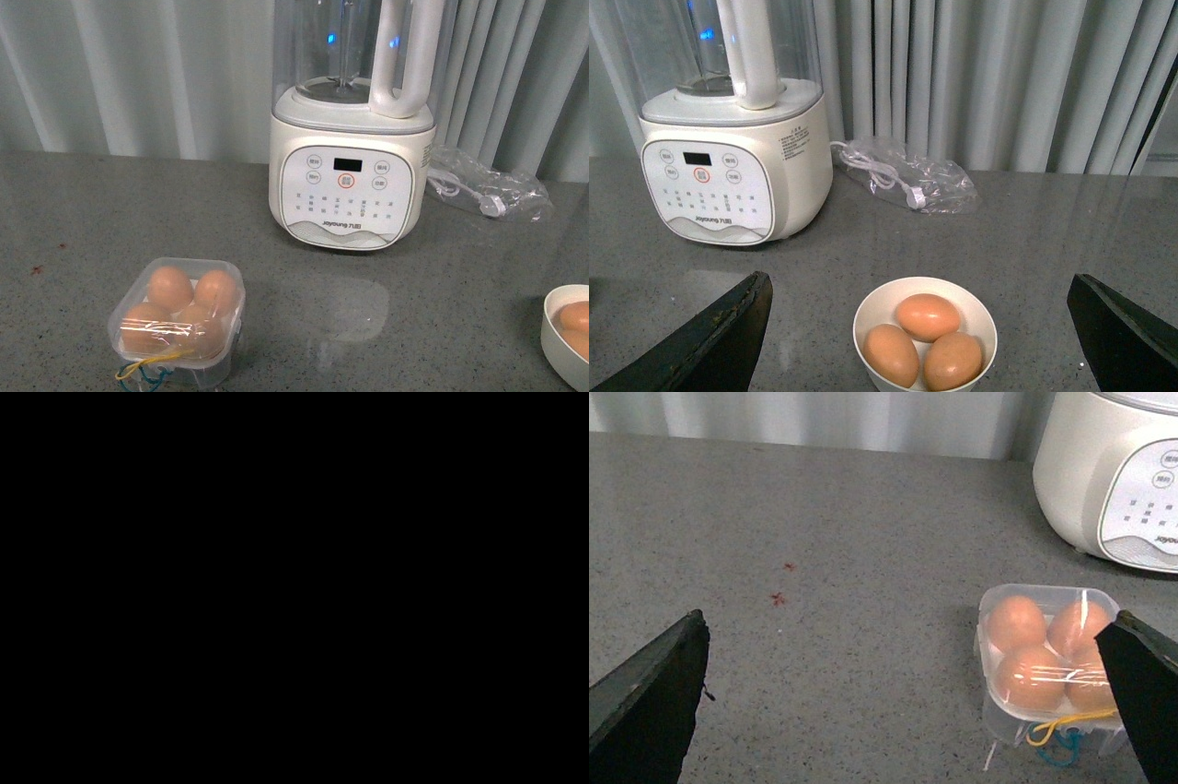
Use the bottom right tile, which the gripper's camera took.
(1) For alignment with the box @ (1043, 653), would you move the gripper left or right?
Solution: right
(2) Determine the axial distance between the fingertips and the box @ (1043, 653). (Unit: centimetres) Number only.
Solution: 14.7
